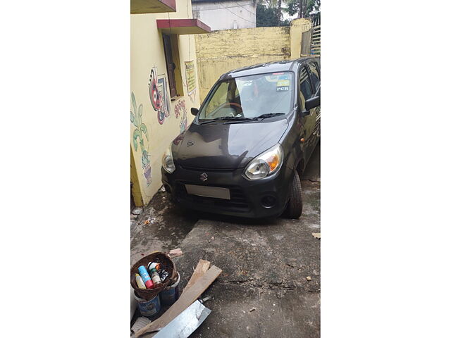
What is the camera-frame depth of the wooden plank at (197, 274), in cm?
257.1
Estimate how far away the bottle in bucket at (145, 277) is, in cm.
218.6
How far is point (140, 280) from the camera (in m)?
2.17
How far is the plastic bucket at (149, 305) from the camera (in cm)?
208.6
